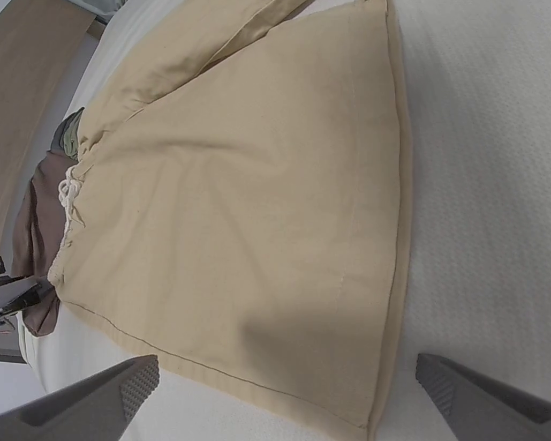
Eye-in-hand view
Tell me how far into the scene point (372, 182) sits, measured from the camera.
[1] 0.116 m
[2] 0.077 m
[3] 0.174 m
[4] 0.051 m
1
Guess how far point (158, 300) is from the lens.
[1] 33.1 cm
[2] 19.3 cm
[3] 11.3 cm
2
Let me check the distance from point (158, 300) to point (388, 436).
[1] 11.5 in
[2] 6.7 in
2
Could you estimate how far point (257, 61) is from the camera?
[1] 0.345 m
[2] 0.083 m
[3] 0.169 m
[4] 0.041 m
3
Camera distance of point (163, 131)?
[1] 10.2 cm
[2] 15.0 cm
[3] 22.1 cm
3
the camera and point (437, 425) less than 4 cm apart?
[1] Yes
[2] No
2
